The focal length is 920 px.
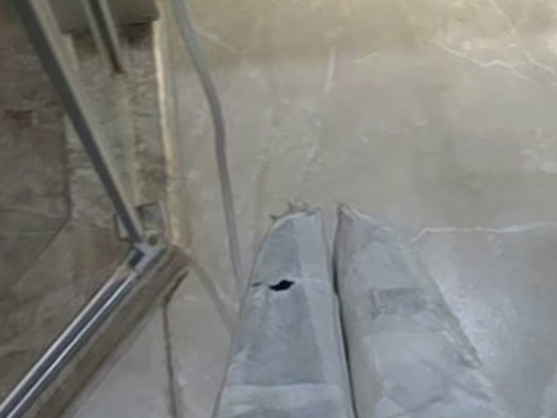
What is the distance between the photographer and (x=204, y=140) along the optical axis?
702 millimetres

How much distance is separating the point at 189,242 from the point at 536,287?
0.256 m

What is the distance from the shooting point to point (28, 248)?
25.36 inches

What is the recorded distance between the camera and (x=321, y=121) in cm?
70.9

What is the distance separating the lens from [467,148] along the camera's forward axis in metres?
0.704

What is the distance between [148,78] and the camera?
2.238ft

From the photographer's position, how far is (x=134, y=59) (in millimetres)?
683

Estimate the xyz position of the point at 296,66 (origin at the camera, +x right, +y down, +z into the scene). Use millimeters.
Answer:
(13, -109, 724)

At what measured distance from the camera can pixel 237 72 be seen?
0.722 m

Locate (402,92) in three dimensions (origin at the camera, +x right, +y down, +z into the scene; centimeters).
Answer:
(9.5, -8.8, 71.9)

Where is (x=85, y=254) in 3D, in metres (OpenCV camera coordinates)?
(-0.136, 0.033, 0.634)

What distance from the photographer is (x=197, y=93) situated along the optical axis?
2.343 feet

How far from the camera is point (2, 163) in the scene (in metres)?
0.670
